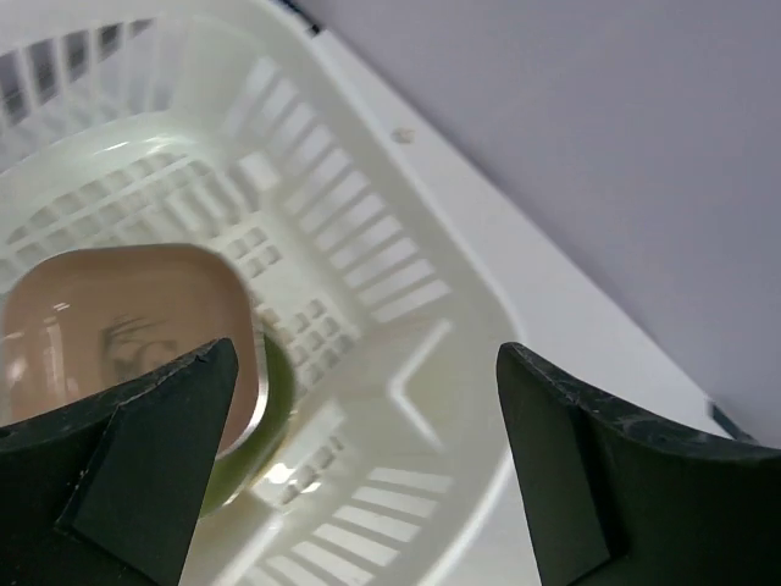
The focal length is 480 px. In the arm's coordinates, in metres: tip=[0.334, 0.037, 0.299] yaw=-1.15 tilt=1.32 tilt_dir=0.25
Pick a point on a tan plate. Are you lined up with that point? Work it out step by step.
Tan plate: at (93, 318)
Going straight down, the gripper lands at: (176, 430)
Offset right in the picture ≈ -0.071 m
Offset up in the picture ≈ 0.046 m
Picture right, in the arm's axes = (cos(yaw), sin(yaw)) = (cos(-1.15), sin(-1.15)) = (0.408, -0.913)
Picture up, in the arm's axes = (-sin(yaw), cos(yaw)) = (0.913, 0.408)
Move = offset right × picture right + offset up × picture up = -0.071 × (0.408, -0.913) + 0.046 × (0.913, 0.408) = (0.013, 0.084) m
Goal = tip + move = (0.334, 0.037) + (0.013, 0.084) = (0.347, 0.121) m
Length of the move = √(0.013² + 0.084²) = 0.085 m
Lined up (within 0.02 m)? 0.085 ≥ 0.02, so no
